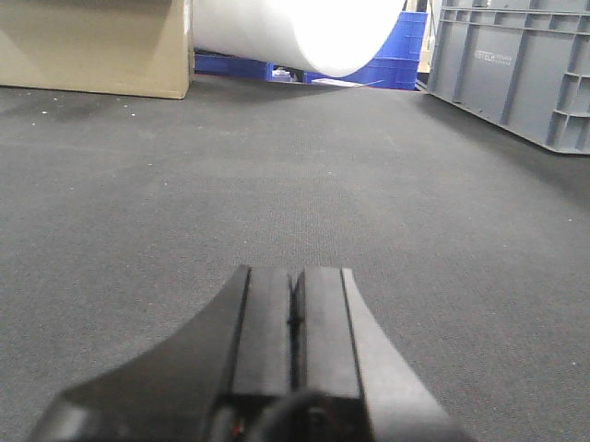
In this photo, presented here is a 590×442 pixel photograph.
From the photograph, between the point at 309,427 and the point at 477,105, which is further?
the point at 477,105

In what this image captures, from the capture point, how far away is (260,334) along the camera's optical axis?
0.083m

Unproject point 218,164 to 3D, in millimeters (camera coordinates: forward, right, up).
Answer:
(621, -89, 49)

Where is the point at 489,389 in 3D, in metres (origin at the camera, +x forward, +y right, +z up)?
(0.283, 0.126, -0.116)

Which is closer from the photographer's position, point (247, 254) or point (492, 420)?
point (492, 420)

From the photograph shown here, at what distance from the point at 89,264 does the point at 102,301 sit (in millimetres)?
55

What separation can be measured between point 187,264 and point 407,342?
0.184 meters

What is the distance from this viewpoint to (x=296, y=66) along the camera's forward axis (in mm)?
1110

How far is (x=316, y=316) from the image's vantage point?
8.9 cm

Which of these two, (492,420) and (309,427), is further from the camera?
(492,420)

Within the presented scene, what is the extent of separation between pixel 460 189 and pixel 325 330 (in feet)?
1.872

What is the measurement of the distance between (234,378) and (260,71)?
1.317m

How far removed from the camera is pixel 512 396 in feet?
0.915

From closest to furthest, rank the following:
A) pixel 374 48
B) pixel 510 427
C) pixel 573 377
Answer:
pixel 510 427 < pixel 573 377 < pixel 374 48

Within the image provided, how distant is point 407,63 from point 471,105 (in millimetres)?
537

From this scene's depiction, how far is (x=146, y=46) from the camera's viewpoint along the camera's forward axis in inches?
36.61

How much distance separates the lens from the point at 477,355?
31.1 cm

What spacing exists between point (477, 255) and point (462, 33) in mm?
811

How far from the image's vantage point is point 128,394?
0.062 metres

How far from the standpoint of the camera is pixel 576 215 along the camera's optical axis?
553 millimetres

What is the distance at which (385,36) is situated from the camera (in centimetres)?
126.5

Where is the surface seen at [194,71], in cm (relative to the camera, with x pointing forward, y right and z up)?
(127.3, -24.8, 35.9)

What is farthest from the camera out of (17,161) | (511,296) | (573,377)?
(17,161)
